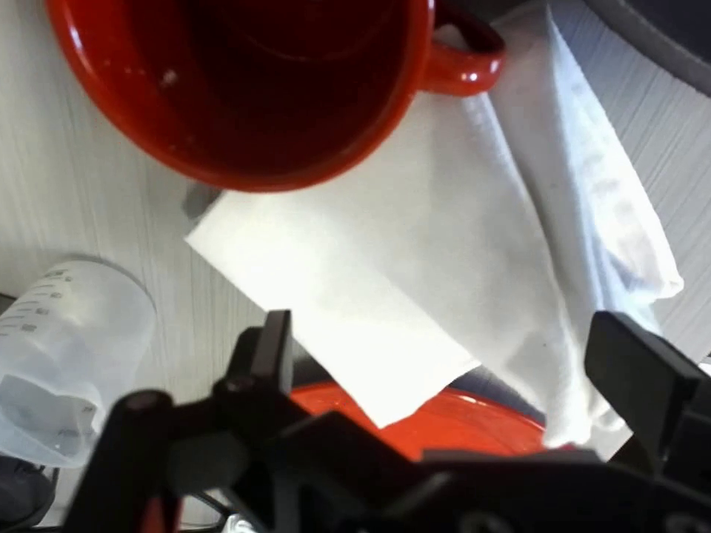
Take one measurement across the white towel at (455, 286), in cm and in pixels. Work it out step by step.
Real size ~ 15.9 cm
Edge pixels: (326, 368), (635, 174)
Size in pixels = sqrt((635 - 326)**2 + (368 - 174)**2) = 365 px
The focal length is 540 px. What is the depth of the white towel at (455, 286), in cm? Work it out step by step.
Depth = focal length * real size / size in pixels = 540 * 15.9 / 365 = 23.5 cm
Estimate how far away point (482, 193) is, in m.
0.196
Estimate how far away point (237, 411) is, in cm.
10.6
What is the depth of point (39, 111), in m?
0.243
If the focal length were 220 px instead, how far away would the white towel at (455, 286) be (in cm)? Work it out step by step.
Depth = focal length * real size / size in pixels = 220 * 15.9 / 365 = 9.6 cm
